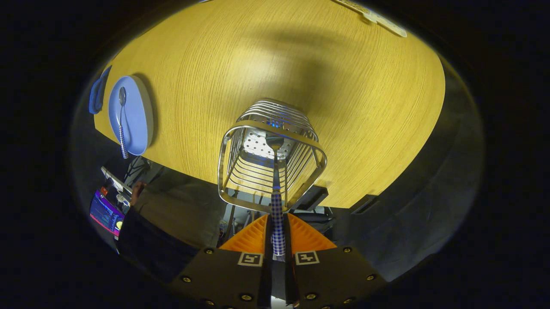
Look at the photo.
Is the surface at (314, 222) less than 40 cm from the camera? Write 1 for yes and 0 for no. 0
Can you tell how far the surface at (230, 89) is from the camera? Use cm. 15.9 cm
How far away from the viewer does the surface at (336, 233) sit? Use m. 0.752 m
